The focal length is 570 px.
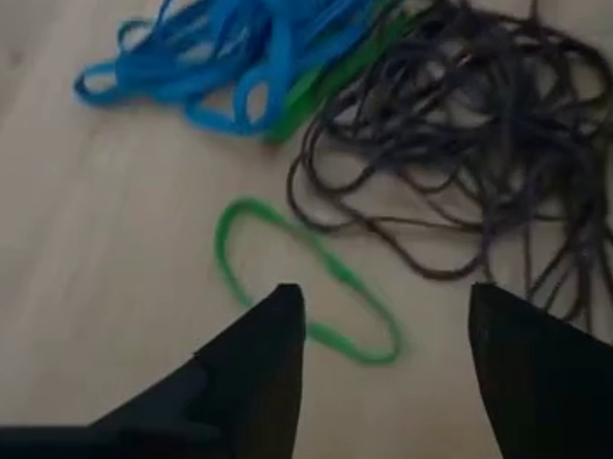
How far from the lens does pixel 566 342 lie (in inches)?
3.08

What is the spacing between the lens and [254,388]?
2.68 inches

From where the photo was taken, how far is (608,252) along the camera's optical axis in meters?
0.17

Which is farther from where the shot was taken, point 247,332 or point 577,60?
point 577,60

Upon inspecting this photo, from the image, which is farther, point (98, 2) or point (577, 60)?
point (98, 2)

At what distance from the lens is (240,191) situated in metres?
0.21

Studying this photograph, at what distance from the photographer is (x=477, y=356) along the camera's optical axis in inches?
3.92

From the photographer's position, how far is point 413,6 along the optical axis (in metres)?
0.22

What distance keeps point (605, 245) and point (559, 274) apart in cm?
1.8

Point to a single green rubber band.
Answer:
[306, 278]

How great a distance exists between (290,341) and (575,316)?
117 mm

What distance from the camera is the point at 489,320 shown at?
92 mm

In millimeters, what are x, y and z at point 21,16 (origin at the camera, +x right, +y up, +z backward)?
(-131, 98, -264)

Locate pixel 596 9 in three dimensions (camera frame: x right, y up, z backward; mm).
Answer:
(111, 84, -206)

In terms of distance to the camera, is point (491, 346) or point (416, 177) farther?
point (416, 177)

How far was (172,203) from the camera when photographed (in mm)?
212

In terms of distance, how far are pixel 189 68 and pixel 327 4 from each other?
58mm

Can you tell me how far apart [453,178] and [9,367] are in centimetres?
16.4
